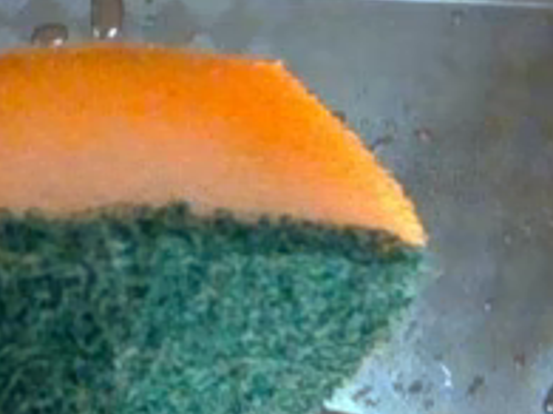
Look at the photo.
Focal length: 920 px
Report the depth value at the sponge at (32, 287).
0.060 meters
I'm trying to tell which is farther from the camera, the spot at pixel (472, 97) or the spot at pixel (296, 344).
the spot at pixel (472, 97)
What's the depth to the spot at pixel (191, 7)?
0.244 meters
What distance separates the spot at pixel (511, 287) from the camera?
0.324 meters
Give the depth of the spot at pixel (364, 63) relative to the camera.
0.273 meters
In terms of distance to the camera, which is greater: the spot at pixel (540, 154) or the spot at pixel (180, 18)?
the spot at pixel (540, 154)
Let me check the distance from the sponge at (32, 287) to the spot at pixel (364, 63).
0.221 meters
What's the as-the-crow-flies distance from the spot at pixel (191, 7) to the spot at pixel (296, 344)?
0.184 meters
